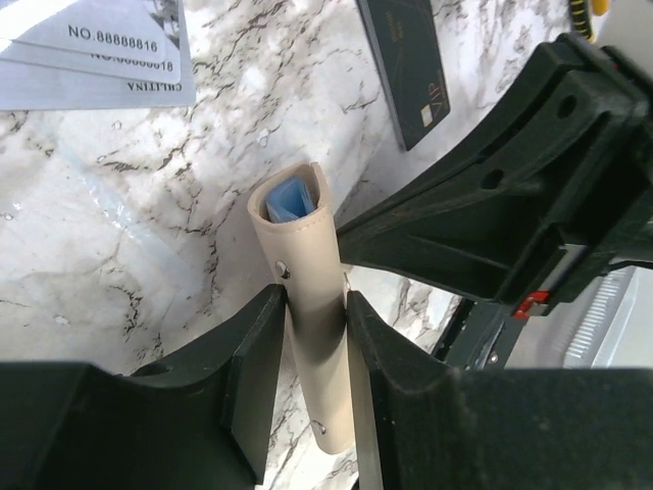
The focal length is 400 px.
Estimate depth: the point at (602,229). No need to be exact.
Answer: 14 centimetres
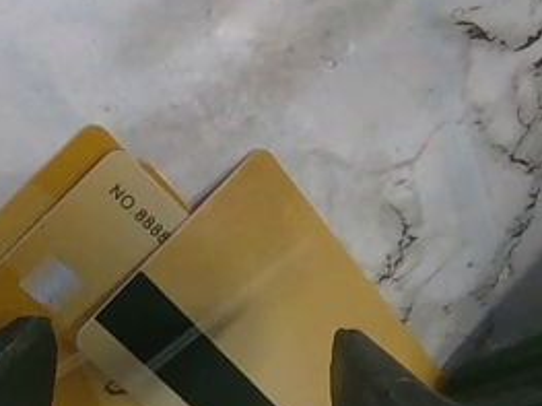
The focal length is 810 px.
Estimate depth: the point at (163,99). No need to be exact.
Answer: 15 centimetres
